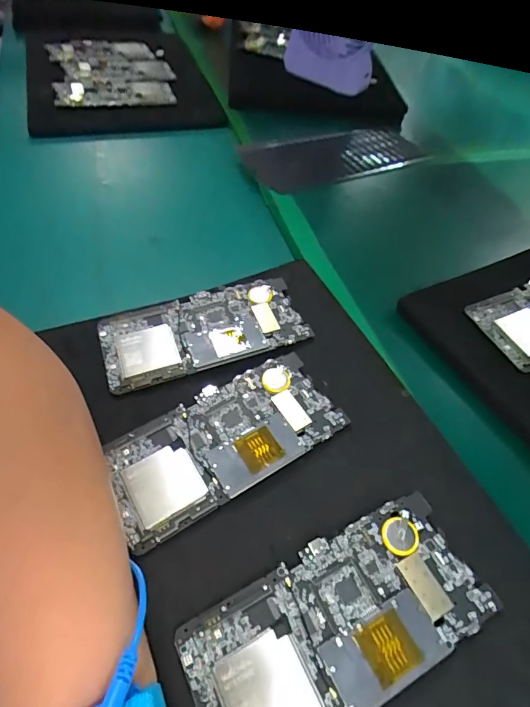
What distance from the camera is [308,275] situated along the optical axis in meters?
0.366

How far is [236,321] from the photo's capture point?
13.18 inches

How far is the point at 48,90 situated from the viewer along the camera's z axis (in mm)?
519

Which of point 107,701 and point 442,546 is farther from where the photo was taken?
point 442,546

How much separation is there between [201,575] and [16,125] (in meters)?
0.533

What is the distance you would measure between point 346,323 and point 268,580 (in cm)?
18.8

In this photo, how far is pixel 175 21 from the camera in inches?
25.28

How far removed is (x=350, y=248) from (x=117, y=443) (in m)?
0.432

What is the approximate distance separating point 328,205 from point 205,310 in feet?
0.757

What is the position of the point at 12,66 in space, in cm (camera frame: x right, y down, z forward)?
(-33.5, -38.2, 56.2)

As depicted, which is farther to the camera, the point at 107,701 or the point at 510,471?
the point at 510,471

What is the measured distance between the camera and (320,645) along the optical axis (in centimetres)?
21.1

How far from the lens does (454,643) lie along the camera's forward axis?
212 mm

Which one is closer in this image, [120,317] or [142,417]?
[142,417]

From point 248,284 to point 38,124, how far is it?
356 millimetres

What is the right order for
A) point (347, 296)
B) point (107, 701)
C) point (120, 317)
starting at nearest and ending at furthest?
point (107, 701) < point (120, 317) < point (347, 296)

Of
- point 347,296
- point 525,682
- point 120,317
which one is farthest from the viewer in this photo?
point 347,296

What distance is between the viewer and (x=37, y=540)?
0.561ft

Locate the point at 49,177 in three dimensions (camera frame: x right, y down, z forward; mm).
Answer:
(-267, -217, 524)

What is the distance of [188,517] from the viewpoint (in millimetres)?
248

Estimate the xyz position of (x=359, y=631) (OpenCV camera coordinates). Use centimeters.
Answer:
(4.8, 14.0, 21.4)

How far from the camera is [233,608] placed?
8.71 inches

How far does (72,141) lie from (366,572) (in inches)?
20.90
